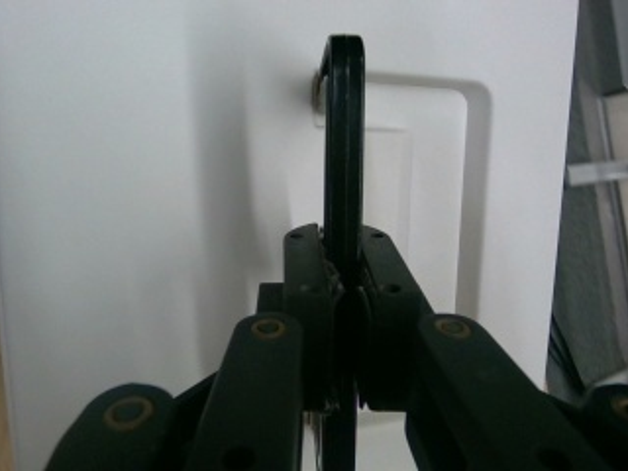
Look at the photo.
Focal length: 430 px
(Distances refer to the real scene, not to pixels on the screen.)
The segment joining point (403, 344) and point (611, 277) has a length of 183.1 centimeters.
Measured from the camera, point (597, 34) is 157.1 centimeters away.
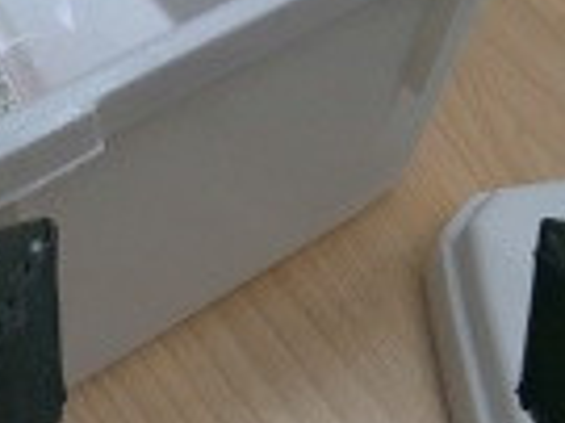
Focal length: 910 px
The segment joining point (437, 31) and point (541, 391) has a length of 12.3 centimeters.
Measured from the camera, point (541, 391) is 9.7 centimeters away.
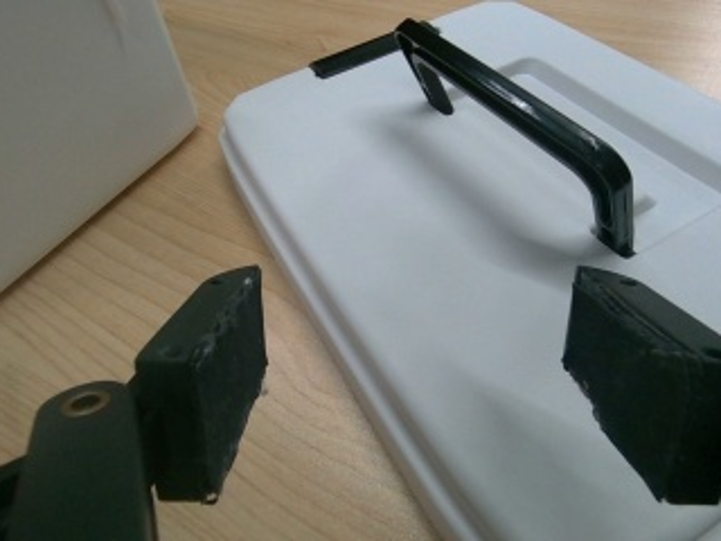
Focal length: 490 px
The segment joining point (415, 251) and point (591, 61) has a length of 13.8 centimeters.
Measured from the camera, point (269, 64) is 30.2 centimeters away.
